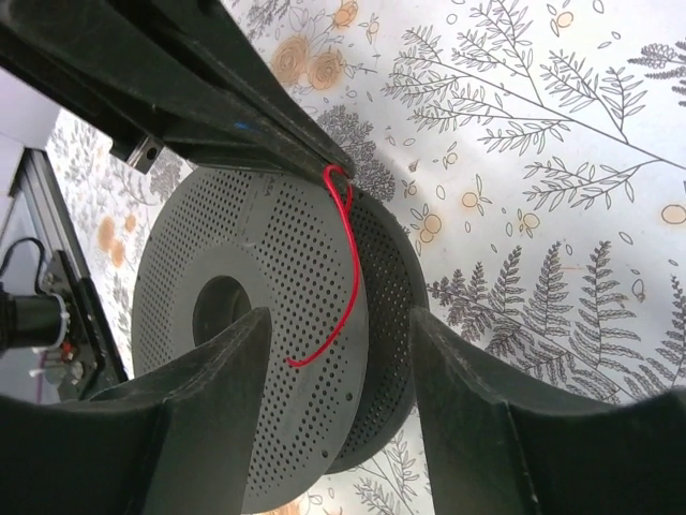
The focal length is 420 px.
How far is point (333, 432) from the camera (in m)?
0.186
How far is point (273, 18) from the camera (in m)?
0.333
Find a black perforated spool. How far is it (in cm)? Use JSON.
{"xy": [393, 278], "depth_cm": 24.5}
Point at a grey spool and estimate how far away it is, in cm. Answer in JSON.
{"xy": [241, 240], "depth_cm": 23.1}
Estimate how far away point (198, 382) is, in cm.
8.1
